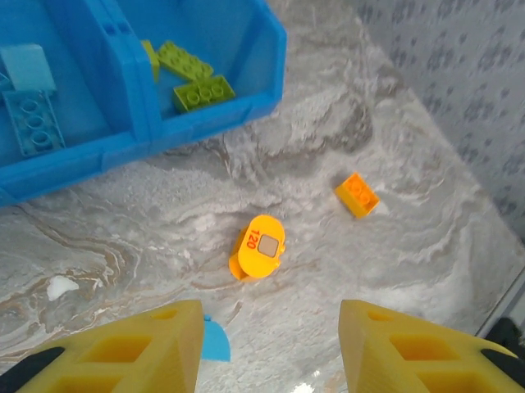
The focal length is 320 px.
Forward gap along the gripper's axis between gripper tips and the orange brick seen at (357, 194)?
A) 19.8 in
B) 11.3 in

B) 11.3 in

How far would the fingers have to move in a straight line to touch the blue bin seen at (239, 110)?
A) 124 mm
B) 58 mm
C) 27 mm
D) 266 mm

D) 266 mm

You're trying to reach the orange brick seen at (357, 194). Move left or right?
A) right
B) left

A) right

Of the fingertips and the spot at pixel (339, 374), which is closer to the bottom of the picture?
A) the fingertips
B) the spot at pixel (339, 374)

B) the spot at pixel (339, 374)

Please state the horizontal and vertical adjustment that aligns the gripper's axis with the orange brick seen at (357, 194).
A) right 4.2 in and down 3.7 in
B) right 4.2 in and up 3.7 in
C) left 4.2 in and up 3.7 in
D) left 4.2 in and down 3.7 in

A) right 4.2 in and down 3.7 in

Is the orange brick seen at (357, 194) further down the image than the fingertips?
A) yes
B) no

B) no

